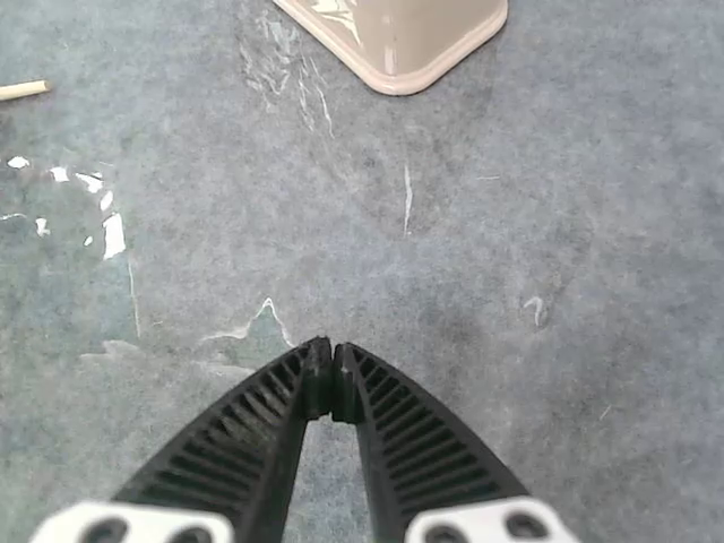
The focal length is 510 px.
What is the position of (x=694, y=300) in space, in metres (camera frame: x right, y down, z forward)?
(0.108, 0.011, 0.165)

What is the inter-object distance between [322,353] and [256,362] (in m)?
0.058

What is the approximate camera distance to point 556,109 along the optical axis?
197 mm

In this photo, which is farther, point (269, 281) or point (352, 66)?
point (352, 66)

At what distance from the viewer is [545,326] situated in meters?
0.168

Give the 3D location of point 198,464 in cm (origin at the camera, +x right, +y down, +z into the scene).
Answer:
(-2.6, 3.3, 8.6)

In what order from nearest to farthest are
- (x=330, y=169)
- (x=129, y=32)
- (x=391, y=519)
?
(x=391, y=519) < (x=330, y=169) < (x=129, y=32)

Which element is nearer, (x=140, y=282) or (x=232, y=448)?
(x=232, y=448)

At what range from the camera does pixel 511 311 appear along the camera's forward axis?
0.171 m

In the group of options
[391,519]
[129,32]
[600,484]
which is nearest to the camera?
[391,519]

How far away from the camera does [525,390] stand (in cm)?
16.1

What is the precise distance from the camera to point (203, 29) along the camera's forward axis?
0.235m

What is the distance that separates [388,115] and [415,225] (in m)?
0.050

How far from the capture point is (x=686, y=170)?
181 mm

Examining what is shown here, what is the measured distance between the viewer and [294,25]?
0.752ft

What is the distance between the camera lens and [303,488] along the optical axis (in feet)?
0.524

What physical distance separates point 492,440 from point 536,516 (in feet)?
0.289

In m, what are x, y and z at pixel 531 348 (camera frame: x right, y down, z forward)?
(0.056, 0.027, 0.166)

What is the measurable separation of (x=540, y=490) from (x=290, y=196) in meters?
0.130

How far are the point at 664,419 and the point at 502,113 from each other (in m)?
0.119

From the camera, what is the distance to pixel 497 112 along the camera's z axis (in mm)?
200

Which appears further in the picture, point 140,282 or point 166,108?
point 166,108

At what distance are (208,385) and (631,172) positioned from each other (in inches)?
6.53
